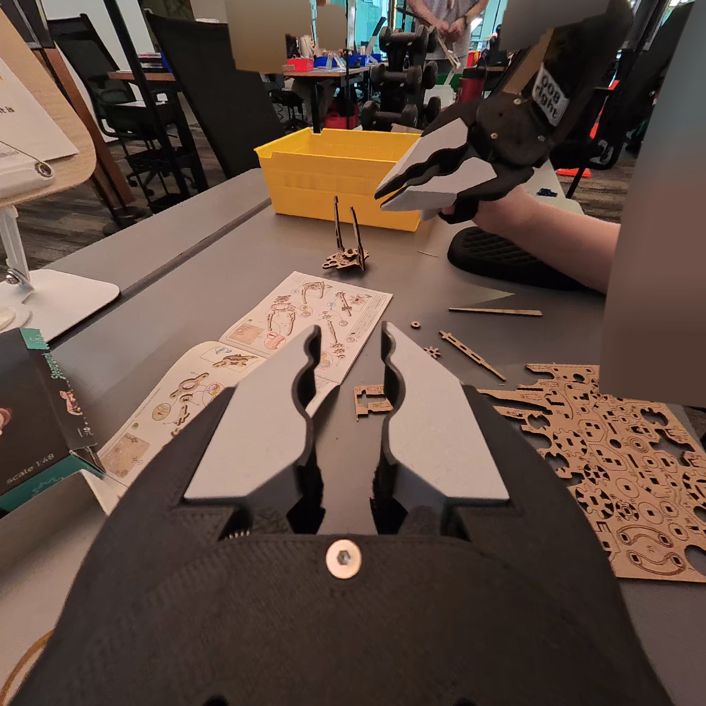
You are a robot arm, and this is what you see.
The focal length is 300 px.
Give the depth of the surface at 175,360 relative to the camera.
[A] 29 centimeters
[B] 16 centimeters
[A]
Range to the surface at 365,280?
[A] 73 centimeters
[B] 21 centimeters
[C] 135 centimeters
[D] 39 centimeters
[D]
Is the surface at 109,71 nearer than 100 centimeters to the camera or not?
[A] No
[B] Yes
[A]
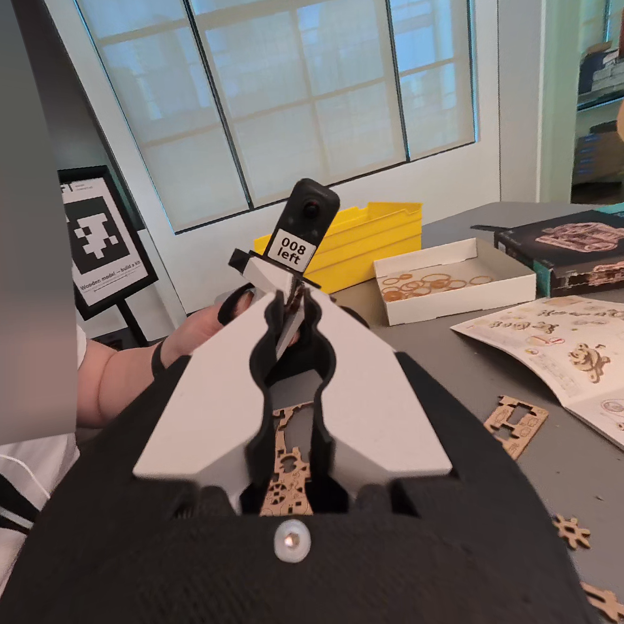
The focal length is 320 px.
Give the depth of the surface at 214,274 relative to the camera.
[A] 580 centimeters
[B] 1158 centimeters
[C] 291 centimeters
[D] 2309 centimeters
[C]
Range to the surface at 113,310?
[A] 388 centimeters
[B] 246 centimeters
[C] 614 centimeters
[B]
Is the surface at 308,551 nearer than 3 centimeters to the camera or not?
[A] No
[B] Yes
[A]
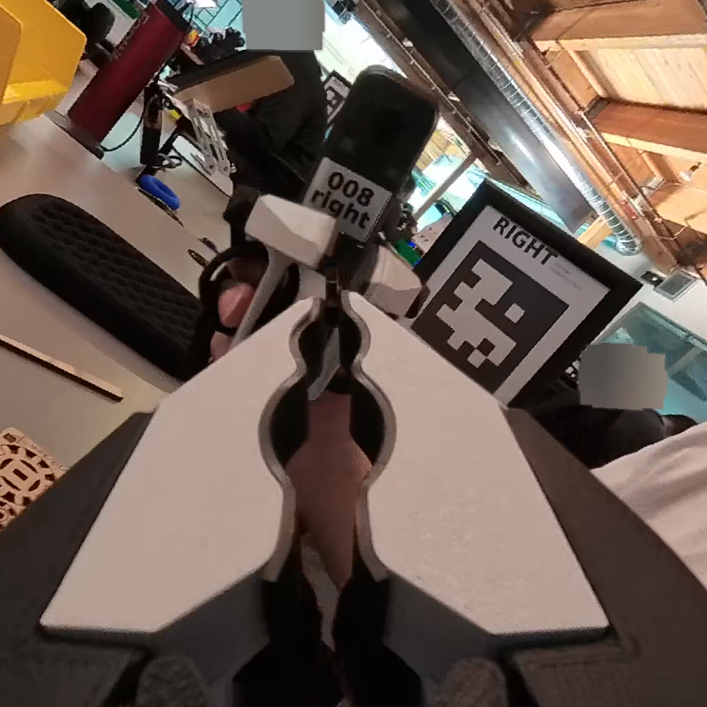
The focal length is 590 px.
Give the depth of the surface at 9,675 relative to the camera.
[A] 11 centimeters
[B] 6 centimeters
[B]
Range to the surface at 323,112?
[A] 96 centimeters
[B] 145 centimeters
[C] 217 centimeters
[C]
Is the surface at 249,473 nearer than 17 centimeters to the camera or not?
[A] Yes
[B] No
[A]
